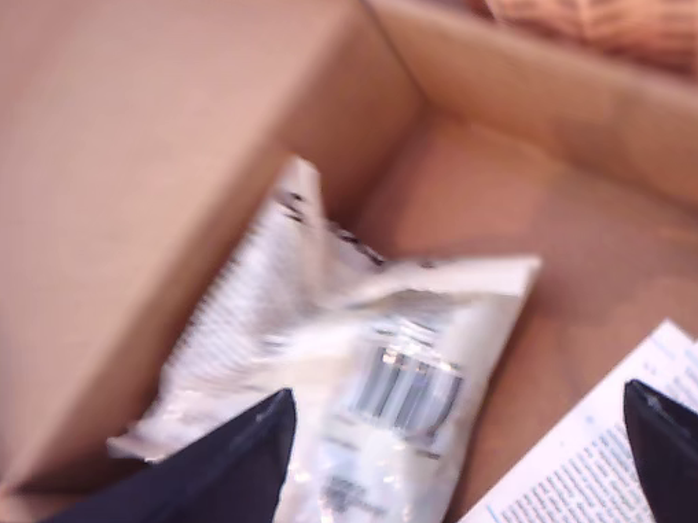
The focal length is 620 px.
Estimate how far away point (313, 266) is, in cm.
18.9
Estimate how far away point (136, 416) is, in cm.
21.0
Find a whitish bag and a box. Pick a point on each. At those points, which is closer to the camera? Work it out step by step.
Whitish bag: at (386, 349), depth ≈ 18.0 cm
Box: at (154, 117), depth ≈ 22.5 cm
Depths: 18.0 < 22.5
Closer: whitish bag
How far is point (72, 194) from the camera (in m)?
0.23
